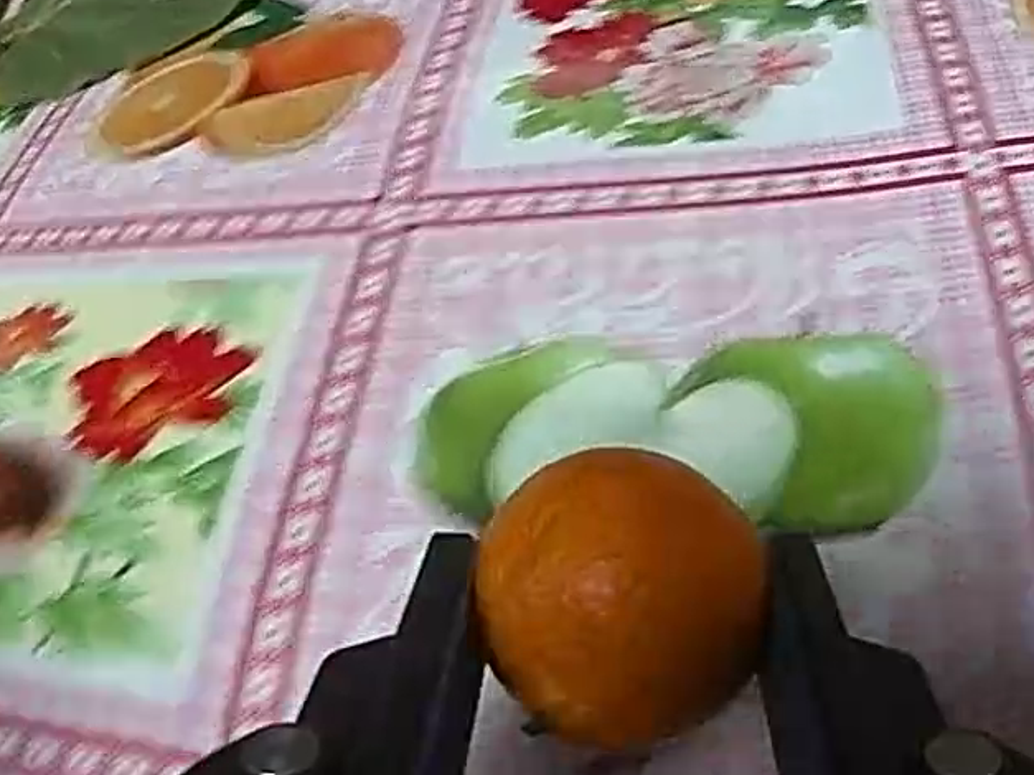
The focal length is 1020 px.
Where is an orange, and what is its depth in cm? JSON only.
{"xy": [620, 574], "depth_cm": 10.0}
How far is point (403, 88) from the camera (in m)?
0.243
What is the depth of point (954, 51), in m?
0.214
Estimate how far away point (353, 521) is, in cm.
16.1
